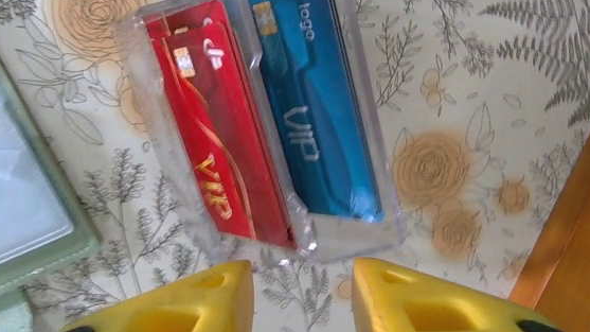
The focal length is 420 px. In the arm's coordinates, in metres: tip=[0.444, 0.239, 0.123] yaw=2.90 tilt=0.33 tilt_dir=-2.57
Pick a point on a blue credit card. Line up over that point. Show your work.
Blue credit card: pixel (313, 110)
Going straight down, the gripper lands at: (264, 188)
Gap right in the image: about 0.019 m
Gap up in the image: about 0.027 m
Image right, in the arm's axes = (cos(yaw), sin(yaw)) = (cos(2.90), sin(2.90)) = (-0.971, 0.239)
Image up, in the arm's axes = (-sin(yaw), cos(yaw)) = (-0.239, -0.971)
Move = gap right * image right + gap up * image up = 0.019 * (-0.971, 0.239) + 0.027 * (-0.239, -0.971) = (-0.025, -0.022) m
New position = tip + move = (0.444, 0.239) + (-0.025, -0.022) = (0.419, 0.217) m
Length of the move = sqrt((-0.025)^2 + (-0.022)^2) = 0.033 m
Lined up before moving (within 0.02 m)? 0.033 >= 0.02, so no
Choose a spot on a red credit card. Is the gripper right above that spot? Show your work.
Red credit card: pixel (210, 147)
Going straight down, the gripper lands at: (264, 188)
Gap right in the image: about -0.017 m
Gap up in the image: about 0.011 m
Image right, in the arm's axes = (cos(yaw), sin(yaw)) = (cos(2.90), sin(2.90)) = (-0.971, 0.239)
Image up, in the arm's axes = (-sin(yaw), cos(yaw)) = (-0.239, -0.971)
Move = gap right * image right + gap up * image up = -0.017 * (-0.971, 0.239) + 0.011 * (-0.239, -0.971) = (0.014, -0.015) m
New position = tip + move = (0.444, 0.239) + (0.014, -0.015) = (0.458, 0.224) m
Length of the move = sqrt(0.014^2 + (-0.015)^2) = 0.021 m
Lined up (within 0.02 m)? 0.021 >= 0.02, so no
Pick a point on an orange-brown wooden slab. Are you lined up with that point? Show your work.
Orange-brown wooden slab: pixel (583, 228)
Going straight down, the gripper lands at: (264, 188)
Gap right in the image: about 0.181 m
Gap up in the image: about -0.051 m
Image right, in the arm's axes = (cos(yaw), sin(yaw)) = (cos(2.90), sin(2.90)) = (-0.971, 0.239)
Image up, in the arm's axes = (-sin(yaw), cos(yaw)) = (-0.239, -0.971)
Move = gap right * image right + gap up * image up = 0.181 * (-0.971, 0.239) + (-0.051) * (-0.239, -0.971) = (-0.164, 0.093) m
New position = tip + move = (0.444, 0.239) + (-0.164, 0.093) = (0.280, 0.332) m
Length of the move = sqrt((-0.164)^2 + 0.093^2) = 0.189 m
Lined up (within 0.02 m)? 0.189 >= 0.02, so no
